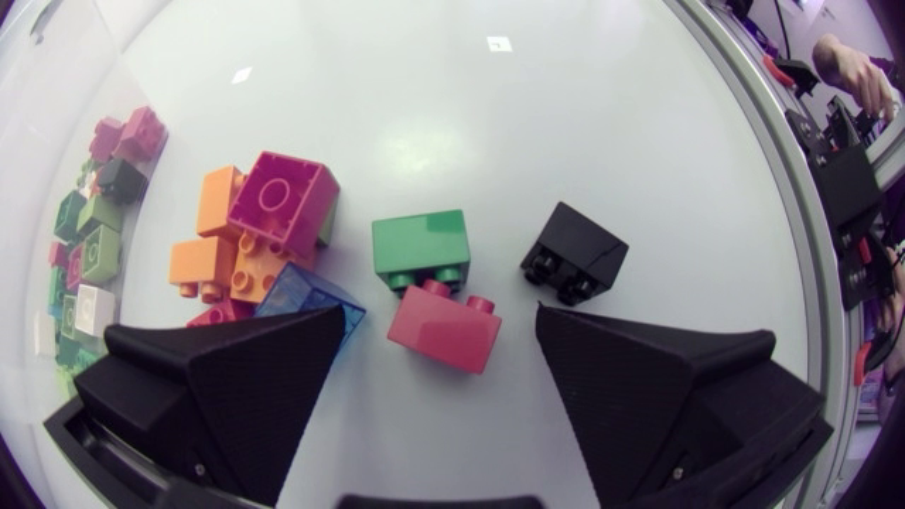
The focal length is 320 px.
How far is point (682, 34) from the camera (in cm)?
20.6
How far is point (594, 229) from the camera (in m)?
0.104
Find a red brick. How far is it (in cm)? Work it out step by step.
Pixel: (446, 328)
Edge pixels: (398, 307), (494, 342)
Apparent size = √((494 − 398)² + (342 − 307)²) = 102 px
True size ≈ 3.1 cm
Distance from the camera = focal length × true size ÷ apparent size = 320 × 3.1 ÷ 102 = 9.7 cm
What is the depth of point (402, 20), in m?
0.205
